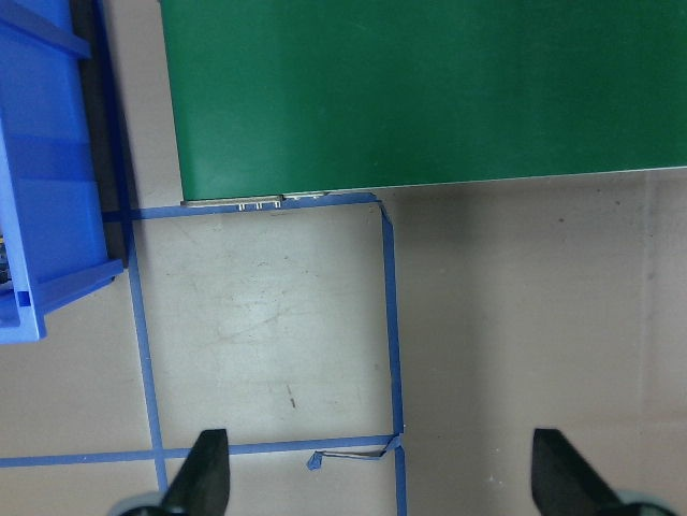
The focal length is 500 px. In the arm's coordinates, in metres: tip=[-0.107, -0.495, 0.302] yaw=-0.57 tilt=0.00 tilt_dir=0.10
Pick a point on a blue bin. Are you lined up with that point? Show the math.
Blue bin: at (50, 223)
Going straight down, the gripper lands at: (361, 284)
Gap right in the picture ≈ -0.232 m
Gap up in the picture ≈ 0.065 m
Picture right, in the arm's axes = (cos(yaw), sin(yaw)) = (cos(-0.57), sin(-0.57)) = (0.842, -0.540)
Picture up, in the arm's axes = (-sin(yaw), cos(yaw)) = (0.540, 0.842)
Move = gap right × picture right + gap up × picture up = -0.232 × (0.842, -0.540) + 0.065 × (0.540, 0.842) = (-0.160, 0.180) m
Target = tip + move = (-0.107, -0.495) + (-0.160, 0.180) = (-0.267, -0.315) m
Distance to move = √((-0.160)² + 0.180²) = 0.241 m
Lined up (within 0.02 m)? 0.241 ≥ 0.02, so no
